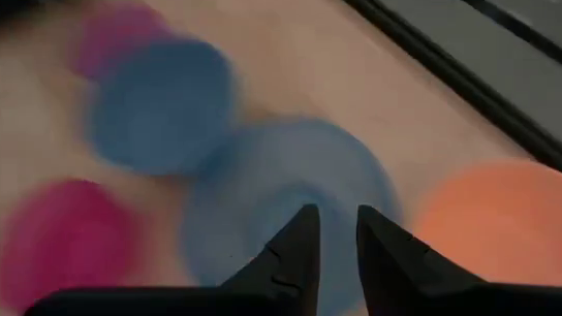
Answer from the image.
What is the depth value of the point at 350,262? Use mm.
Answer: about 293mm
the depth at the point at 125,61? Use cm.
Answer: about 35.5cm
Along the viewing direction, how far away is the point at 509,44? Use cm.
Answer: about 126.3cm
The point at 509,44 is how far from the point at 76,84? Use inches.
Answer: about 57.7in
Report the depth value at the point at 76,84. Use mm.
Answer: about 416mm
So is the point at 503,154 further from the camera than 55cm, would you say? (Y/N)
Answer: N
